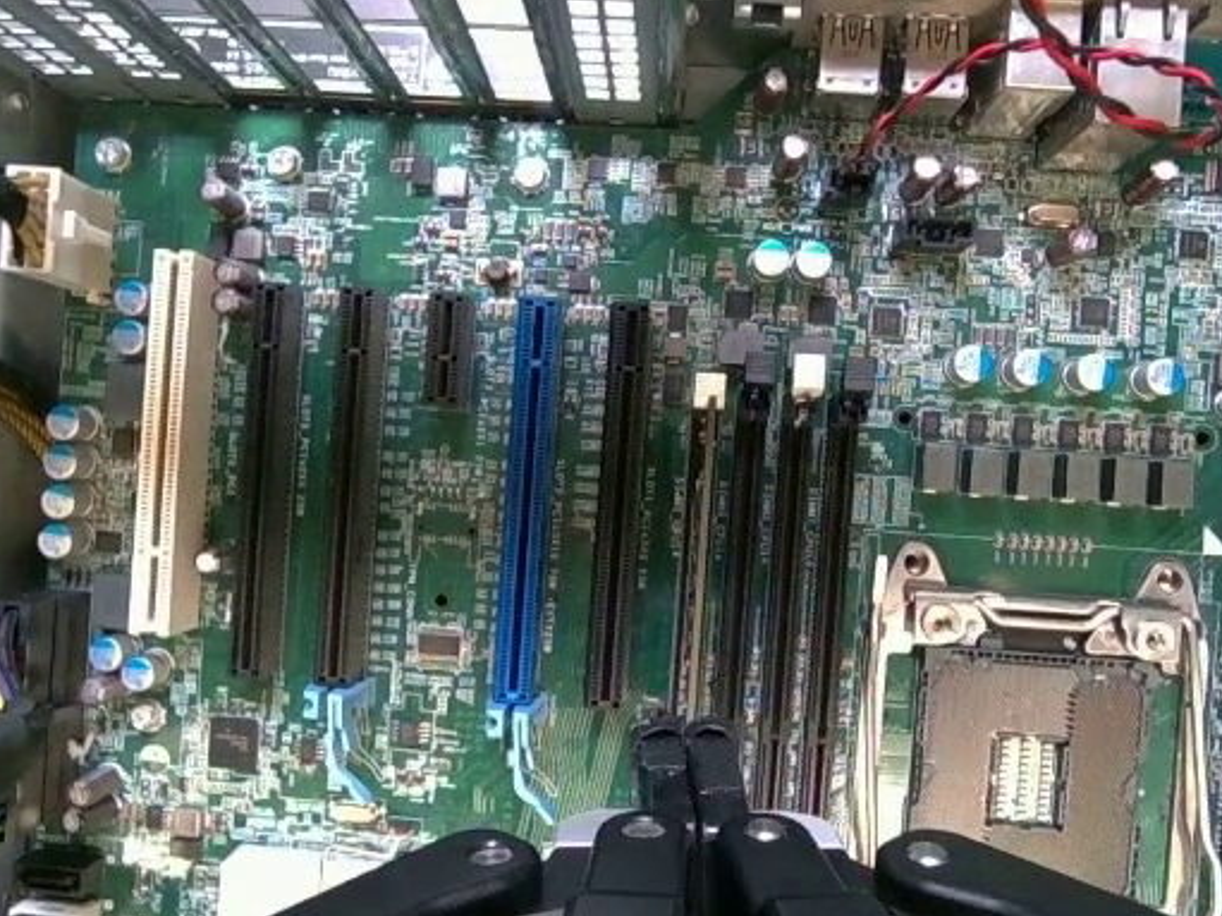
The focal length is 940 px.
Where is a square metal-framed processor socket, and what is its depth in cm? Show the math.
Location: (1031, 744)
Edges: (860, 716), (1204, 739)
Size in the image = √((1204 - 860)² + (739 - 716)²) = 345 px
Physical size ≈ 7.5 cm
Depth = focal length × physical size / size in the image = 940 × 7.5 / 345 = 20.4 cm
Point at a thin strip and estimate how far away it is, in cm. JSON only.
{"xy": [699, 553], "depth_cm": 21.3}
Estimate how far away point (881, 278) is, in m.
0.214
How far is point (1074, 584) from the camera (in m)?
0.211
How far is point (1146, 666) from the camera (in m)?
0.206
